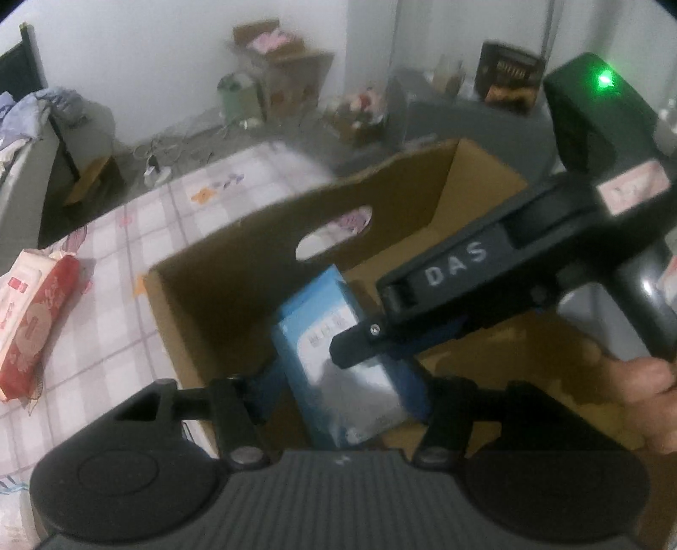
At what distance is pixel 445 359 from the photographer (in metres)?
0.244

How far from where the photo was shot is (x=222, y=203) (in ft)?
1.197

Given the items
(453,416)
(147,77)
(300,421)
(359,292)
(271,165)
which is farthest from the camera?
(147,77)

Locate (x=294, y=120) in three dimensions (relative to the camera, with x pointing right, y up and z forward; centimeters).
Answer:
(-22.0, 76.9, 143.4)

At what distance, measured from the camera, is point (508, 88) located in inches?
28.30

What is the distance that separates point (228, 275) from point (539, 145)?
1.055 metres

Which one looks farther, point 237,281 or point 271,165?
point 271,165

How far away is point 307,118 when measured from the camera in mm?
1442

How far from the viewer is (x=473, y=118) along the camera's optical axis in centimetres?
78.1

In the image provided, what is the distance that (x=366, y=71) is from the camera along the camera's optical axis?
1251 mm

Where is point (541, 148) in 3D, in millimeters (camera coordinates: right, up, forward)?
(673, 429, 838)

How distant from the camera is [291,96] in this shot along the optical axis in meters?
1.350

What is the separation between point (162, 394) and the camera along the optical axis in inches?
3.30

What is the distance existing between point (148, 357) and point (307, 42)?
1560 millimetres

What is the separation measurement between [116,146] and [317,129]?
1093 millimetres

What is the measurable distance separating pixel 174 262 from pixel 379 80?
1521 millimetres

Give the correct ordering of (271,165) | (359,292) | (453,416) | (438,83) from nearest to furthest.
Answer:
(453,416), (359,292), (271,165), (438,83)

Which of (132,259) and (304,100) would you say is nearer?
(132,259)

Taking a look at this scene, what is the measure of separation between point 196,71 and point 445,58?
4.132 ft

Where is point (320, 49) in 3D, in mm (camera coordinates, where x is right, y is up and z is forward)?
(-90, 1065, 1218)

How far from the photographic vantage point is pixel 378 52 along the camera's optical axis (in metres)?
1.198

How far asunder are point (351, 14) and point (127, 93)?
3.709ft

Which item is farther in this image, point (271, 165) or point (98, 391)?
point (271, 165)
